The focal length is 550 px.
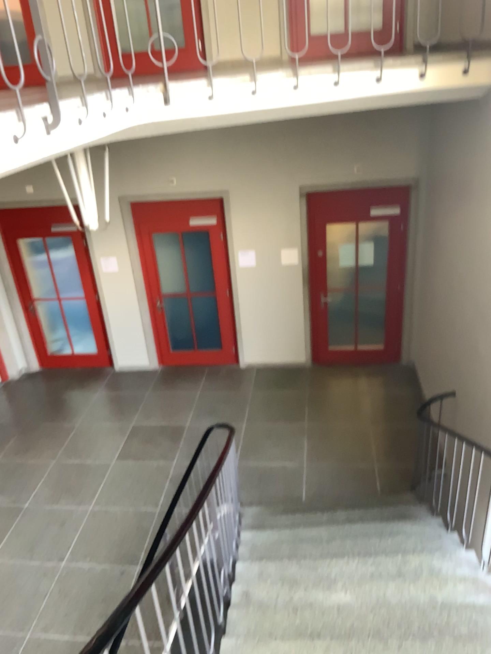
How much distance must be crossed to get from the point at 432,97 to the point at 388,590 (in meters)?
3.24

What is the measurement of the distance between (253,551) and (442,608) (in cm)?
143

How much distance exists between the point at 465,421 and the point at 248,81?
2851mm

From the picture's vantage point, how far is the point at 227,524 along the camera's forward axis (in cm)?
325

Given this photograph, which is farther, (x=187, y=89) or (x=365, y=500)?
(x=365, y=500)

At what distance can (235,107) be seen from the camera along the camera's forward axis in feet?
11.8

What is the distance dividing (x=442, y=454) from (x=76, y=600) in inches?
122

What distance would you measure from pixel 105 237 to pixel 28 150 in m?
2.57

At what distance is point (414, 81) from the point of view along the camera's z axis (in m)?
3.74

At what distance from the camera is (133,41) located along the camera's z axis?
126 inches

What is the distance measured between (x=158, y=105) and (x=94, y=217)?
1284 mm

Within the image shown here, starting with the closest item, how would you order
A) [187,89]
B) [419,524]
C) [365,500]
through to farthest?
[187,89], [419,524], [365,500]

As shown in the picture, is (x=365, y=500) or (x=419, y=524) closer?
(x=419, y=524)

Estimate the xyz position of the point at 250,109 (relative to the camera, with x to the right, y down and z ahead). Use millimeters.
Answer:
(27, -1417, 3625)

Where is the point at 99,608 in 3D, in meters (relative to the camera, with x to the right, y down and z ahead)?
(-1.16, 2.24, 4.37)

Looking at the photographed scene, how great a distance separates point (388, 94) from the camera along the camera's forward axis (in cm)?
377

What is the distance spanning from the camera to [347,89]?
3732 mm

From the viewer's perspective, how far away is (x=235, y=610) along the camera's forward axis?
315 centimetres

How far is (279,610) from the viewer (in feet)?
10.3

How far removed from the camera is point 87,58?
8.98ft

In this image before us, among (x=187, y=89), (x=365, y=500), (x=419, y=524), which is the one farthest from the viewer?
(x=365, y=500)

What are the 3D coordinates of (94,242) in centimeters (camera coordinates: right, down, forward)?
(-137, -74, 496)
